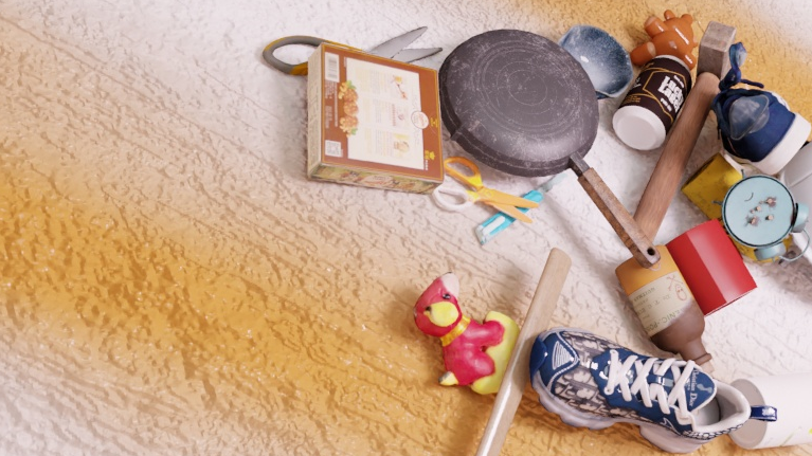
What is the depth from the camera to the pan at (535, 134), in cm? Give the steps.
Opposite edges: (441, 112), (655, 251)
Actual size across the view ≈ 29.4 cm
Size in pixels = √((655 - 441)² + (251 - 112)²) = 255 px
Focal length ≈ 970 px
Distance from the camera = focal length × actual size / size in pixels = 970 × 29.4 / 255 = 111.8 cm
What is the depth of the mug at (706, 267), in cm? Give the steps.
Opposite edges: (691, 228), (731, 302)
Actual size across the view ≈ 10.3 cm
Size in pixels = √((731 - 691)² + (302 - 228)²) = 84 px
Distance from the camera = focal length × actual size / size in pixels = 970 × 10.3 / 84 = 118.9 cm
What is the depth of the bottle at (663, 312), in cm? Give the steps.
Opposite edges: (634, 258), (689, 360)
Actual size across the view ≈ 13.4 cm
Size in pixels = √((689 - 634)² + (360 - 258)²) = 116 px
Distance from the camera = focal length × actual size / size in pixels = 970 × 13.4 / 116 = 112.1 cm
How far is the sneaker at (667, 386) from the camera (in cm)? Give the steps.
Opposite edges: (533, 343), (775, 413)
Actual size across the view ≈ 26.0 cm
Size in pixels = √((775 - 533)² + (413 - 343)²) = 252 px
Distance from the camera = focal length × actual size / size in pixels = 970 × 26.0 / 252 = 100.1 cm
